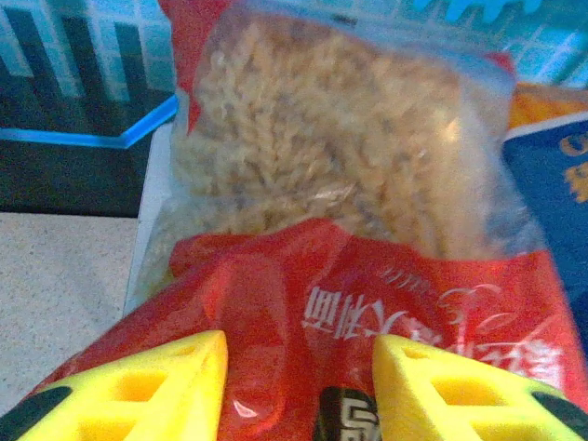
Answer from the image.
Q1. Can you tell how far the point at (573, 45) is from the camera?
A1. about 36.2 cm

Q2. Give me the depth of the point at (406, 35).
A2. about 34.3 cm

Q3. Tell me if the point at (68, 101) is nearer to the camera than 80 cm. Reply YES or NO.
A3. YES

